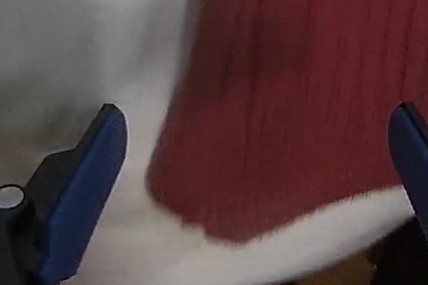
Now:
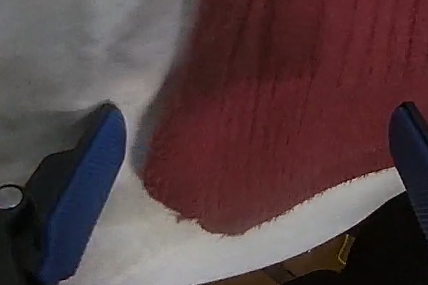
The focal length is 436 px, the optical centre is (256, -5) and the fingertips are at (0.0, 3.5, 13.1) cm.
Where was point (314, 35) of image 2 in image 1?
[306, 52]
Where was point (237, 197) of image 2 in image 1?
[242, 206]
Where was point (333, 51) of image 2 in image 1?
[328, 68]
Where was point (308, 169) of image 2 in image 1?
[313, 181]
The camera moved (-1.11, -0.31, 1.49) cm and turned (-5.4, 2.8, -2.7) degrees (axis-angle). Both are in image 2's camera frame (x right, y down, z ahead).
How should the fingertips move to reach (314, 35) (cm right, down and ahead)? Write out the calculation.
Match in image 1: (306, 52)
Lens distortion: small
Without the rotation = (306, 52) rotated by (5.4, -2.8, 2.7) degrees = (282, 12)
Parallax in x = 282 - 314 = -32 px
Pixels from centre = 282 - 256 = 26 px
Depth = (focal length * move right - pixels from centre * move ahead) / parallax = (436 * (-1.11) - 26 * 1.49) / (-32) = (-483.96 - 38.74) / (-32) = -522.7 / (-32) = 16.3 cm
Right of the camera = (x - centre x) * depth / focal length = (314 - 256) * 16.3 / 436 = 2.2 cm
Down from the camera = (y - centre y) * depth / focal length = (35 - (-5)) * 16.3 / 436 = 1.5 cm
Offset = (right, down, depth) - fingertips = (2.2, 1.5, 16.3) - (0.0, 3.5, 13.1) = (2.2, -2.0, 3.2) cm
If I closed now, would that point be between the fingertips? no
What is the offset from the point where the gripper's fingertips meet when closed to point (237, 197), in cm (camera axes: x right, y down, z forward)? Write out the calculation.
Match in image 1: (242, 206)
Lens distortion: too large to triangulate
Depth ≈ 15.3 cm
Right of the camera ≈ -0.7 cm
Down from the camera ≈ 7.7 cm
Offset = (right, down, depth) - fingertips = (-0.7, 7.7, 15.3) - (0.0, 3.5, 13.1) = (-0.7, 4.2, 2.2) cm
If I closed now, would that point be between the fingertips? no
